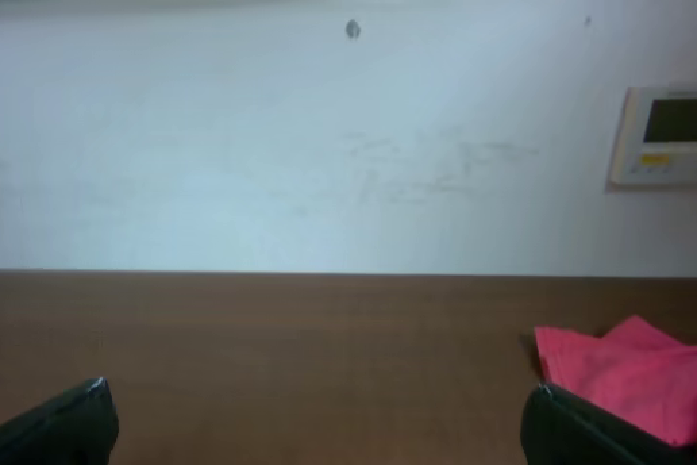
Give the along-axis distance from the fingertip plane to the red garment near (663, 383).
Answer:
207 mm
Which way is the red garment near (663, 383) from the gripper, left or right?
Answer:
right
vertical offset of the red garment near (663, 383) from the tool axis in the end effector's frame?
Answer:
down: 183 mm
